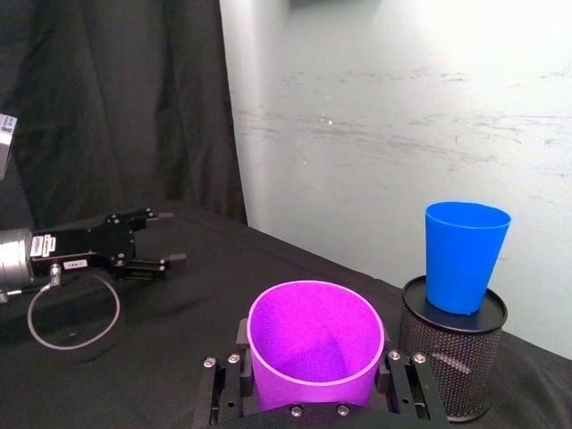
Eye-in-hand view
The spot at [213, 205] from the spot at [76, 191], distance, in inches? about 14 in
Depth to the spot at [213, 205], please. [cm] about 104 cm
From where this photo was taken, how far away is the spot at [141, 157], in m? about 0.87 m
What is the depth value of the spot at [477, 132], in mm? about 629 mm
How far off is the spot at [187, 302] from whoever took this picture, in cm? about 47 cm
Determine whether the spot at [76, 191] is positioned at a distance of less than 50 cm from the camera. no
